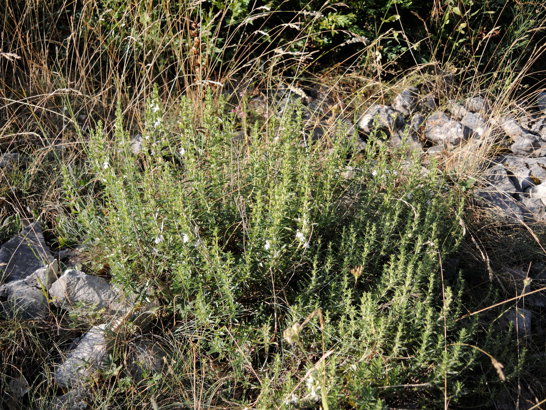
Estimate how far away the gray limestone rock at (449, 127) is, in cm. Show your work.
Edges: (428, 117), (466, 139)
Actual span ≈ 17.7 cm
Span in the image = sqrt((466 - 428)^2 + (139 - 117)^2) = 44 px
Focal length ≈ 440 px
Distance from the camera = focal length * actual span / span in the image = 440 * 17.7 / 44 = 177.0 cm
